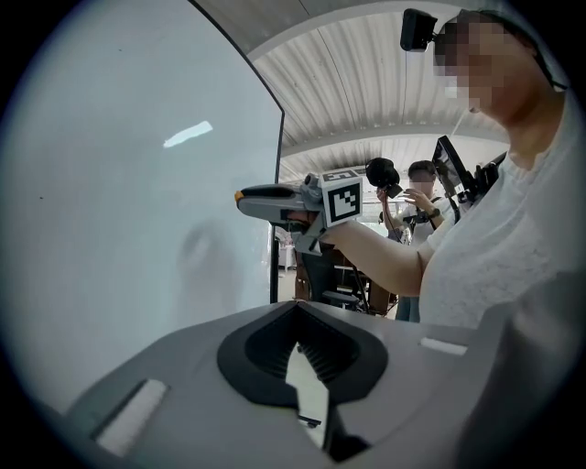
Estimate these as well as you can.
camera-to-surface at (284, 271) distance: 4161 mm.
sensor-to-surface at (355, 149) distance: 2553 mm.
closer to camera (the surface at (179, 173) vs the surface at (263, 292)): The surface at (179, 173).
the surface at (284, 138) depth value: 2411 mm.
